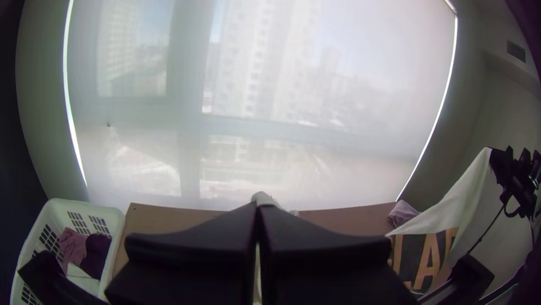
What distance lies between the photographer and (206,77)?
0.571m

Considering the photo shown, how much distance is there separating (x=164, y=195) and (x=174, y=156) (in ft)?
0.666

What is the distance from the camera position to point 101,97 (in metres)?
0.520

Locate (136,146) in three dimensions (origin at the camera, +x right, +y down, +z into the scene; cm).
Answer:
(-45.9, -3.7, 63.8)

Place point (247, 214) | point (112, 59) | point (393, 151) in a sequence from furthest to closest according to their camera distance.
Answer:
point (393, 151) > point (112, 59) > point (247, 214)

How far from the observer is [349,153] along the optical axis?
0.798m

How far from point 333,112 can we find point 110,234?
933 millimetres

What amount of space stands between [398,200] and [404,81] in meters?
0.817

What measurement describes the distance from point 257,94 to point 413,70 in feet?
2.511

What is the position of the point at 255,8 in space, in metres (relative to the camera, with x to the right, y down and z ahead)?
(-0.004, -0.458, 0.479)

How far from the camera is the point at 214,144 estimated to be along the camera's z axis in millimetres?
689

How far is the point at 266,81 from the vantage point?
607 millimetres

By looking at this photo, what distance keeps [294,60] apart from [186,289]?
66.5cm

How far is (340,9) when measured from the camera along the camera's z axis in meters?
0.493

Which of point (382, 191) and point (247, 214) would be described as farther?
point (382, 191)

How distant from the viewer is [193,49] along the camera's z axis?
1.701 ft

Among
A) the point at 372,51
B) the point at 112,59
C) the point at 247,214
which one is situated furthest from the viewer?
the point at 372,51

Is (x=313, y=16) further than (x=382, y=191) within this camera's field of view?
No

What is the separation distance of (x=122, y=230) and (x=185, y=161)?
13.82 inches

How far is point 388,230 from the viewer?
602 mm

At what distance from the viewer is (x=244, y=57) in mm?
559

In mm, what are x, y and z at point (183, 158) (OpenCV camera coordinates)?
(-275, 8, 693)
